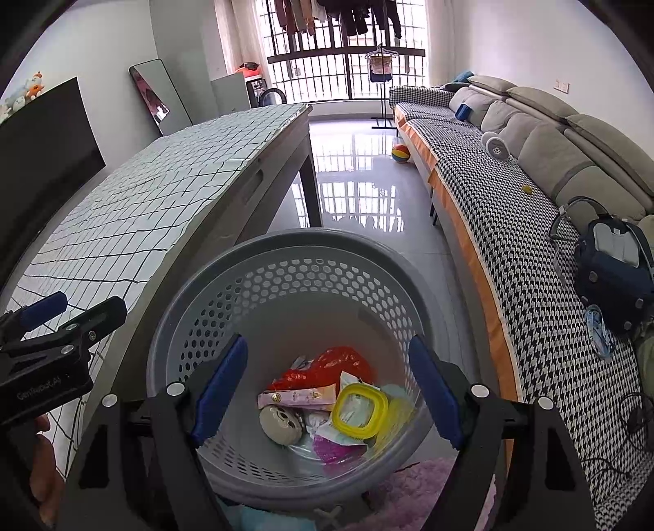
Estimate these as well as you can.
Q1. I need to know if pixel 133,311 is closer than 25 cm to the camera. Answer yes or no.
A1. Yes

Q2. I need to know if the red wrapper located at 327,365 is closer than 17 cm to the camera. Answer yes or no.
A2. No

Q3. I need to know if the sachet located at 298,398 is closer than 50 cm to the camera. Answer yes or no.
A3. Yes

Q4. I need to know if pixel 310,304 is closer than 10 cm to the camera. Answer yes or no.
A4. No

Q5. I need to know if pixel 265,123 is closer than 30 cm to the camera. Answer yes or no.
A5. No

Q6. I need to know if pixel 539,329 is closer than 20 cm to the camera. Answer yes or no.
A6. No

